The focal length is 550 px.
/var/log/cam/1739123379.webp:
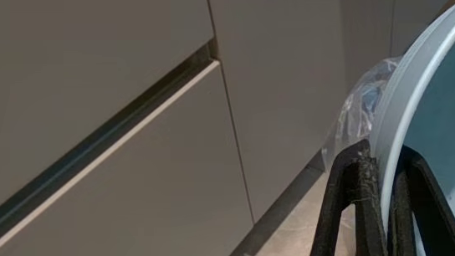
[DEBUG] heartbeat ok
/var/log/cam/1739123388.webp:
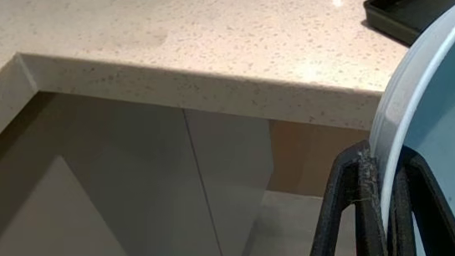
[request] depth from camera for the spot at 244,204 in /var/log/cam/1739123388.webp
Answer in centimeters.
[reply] About 113.1cm
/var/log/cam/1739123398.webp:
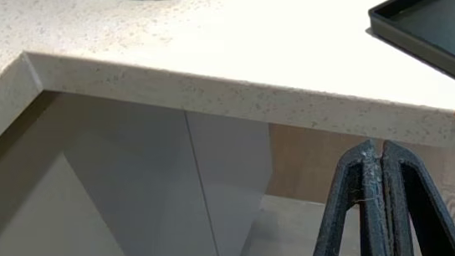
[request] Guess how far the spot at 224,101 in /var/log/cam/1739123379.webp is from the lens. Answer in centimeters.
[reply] About 69.5cm
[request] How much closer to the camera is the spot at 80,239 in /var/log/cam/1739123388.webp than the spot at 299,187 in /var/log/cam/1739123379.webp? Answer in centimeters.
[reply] 45.4cm
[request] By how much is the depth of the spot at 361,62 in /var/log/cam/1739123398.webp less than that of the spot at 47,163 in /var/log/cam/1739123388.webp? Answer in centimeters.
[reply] 11.2cm
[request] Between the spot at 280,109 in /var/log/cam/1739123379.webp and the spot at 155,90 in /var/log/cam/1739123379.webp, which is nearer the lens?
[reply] The spot at 155,90 in /var/log/cam/1739123379.webp
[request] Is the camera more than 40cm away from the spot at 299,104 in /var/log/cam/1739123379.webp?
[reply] Yes
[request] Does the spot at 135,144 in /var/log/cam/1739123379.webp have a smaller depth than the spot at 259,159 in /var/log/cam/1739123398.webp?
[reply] Yes
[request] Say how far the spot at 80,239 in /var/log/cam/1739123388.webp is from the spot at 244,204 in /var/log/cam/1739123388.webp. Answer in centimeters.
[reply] About 56.6cm
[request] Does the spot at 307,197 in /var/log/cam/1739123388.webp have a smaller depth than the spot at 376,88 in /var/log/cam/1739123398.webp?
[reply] No
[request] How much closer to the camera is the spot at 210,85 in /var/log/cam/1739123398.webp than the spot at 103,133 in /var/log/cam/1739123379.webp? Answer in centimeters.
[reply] 13.1cm
